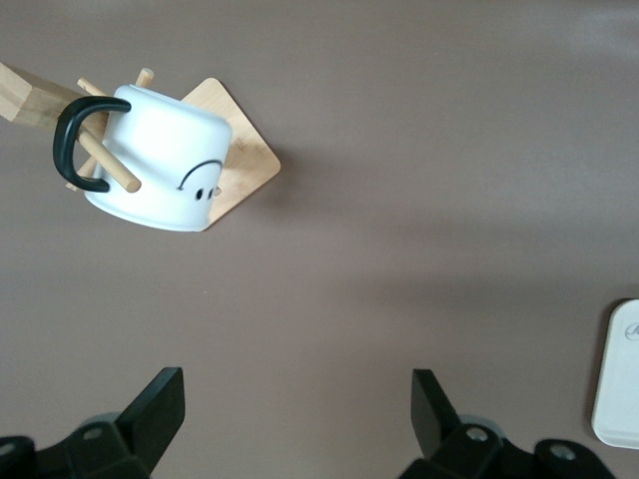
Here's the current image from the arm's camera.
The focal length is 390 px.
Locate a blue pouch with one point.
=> Not visible.
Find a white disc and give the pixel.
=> No white disc in this image.
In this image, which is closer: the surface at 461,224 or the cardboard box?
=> Not visible.
How far into the scene is the surface at 262,322, counting from the camera in millimetres?
=> 578 millimeters.
Is distance camera to the surface at 269,229 smaller than 1000 millimeters? (yes/no)
=> Yes.
Point to the cup.
=> 165,165
